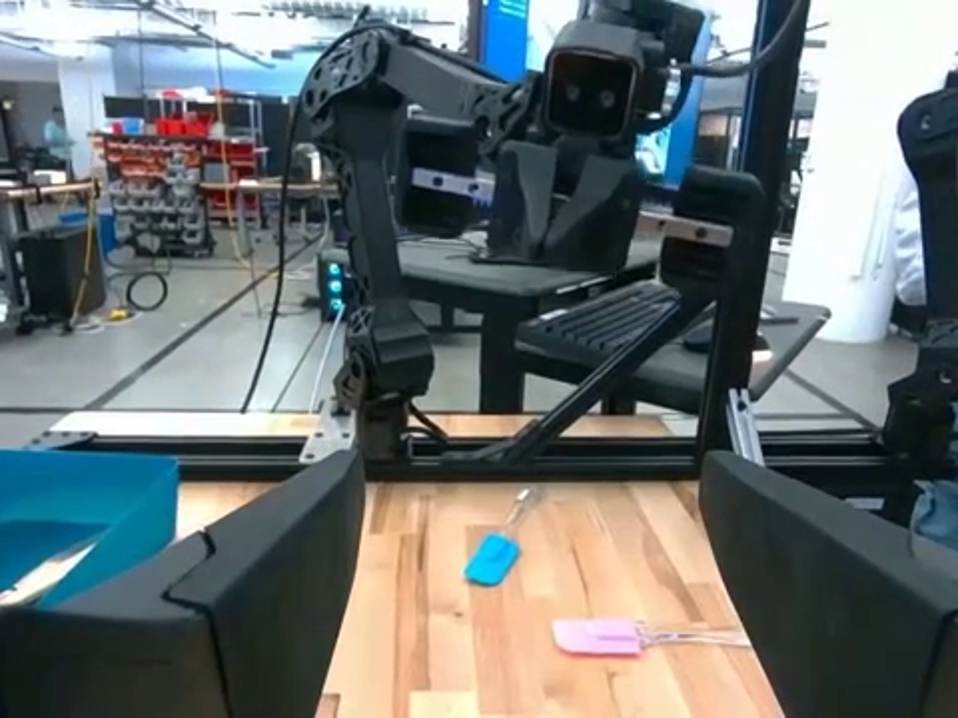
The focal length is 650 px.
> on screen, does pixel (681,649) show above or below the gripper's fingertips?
below
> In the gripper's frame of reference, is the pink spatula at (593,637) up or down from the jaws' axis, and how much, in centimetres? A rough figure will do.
29 centimetres down
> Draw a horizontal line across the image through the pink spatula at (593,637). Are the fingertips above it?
yes
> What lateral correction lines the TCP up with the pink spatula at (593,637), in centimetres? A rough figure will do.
7 centimetres to the right
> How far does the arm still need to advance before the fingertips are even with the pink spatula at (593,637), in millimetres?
approx. 272 millimetres
